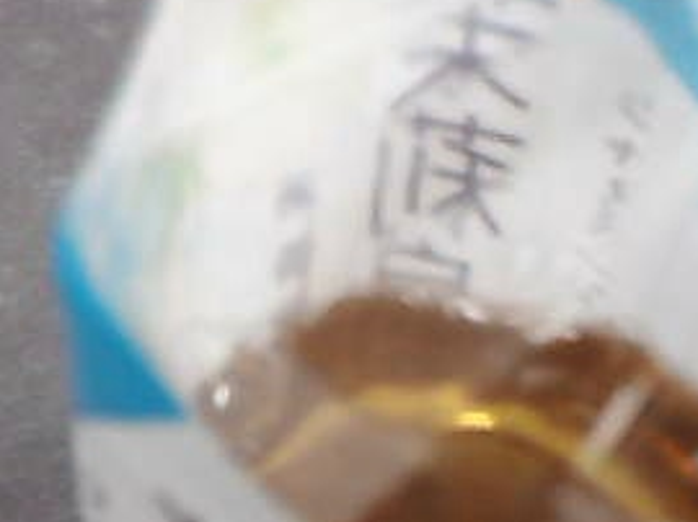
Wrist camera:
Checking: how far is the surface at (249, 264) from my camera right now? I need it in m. 0.292m
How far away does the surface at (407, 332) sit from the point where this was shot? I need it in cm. 25.7cm
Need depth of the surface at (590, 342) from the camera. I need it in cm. 25.7cm
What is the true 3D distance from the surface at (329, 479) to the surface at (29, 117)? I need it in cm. 16.2cm
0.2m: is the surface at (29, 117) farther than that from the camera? yes
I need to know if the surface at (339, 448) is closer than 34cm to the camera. yes
